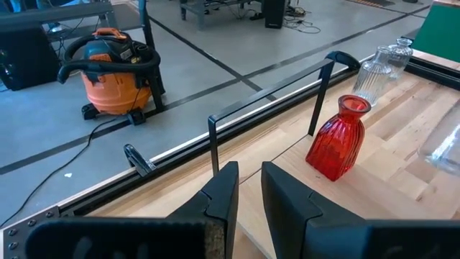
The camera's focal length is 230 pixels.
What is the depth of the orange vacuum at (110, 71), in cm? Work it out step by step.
True span: about 59.7 cm
Endpoints: (108, 28), (112, 114)
Span in pixels = sqrt((112 - 108)^2 + (114 - 28)^2) = 86 px
Distance = focal length * true span / span in pixels = 230 * 59.7 / 86 = 159.7 cm
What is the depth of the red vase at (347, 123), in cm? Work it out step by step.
True span: about 11.6 cm
Endpoints: (323, 173), (361, 97)
Span in pixels = sqrt((361 - 323)^2 + (173 - 97)^2) = 85 px
Distance = focal length * true span / span in pixels = 230 * 11.6 / 85 = 31.4 cm
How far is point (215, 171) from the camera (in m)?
0.26
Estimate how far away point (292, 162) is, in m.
0.35
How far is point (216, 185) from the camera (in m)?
0.08
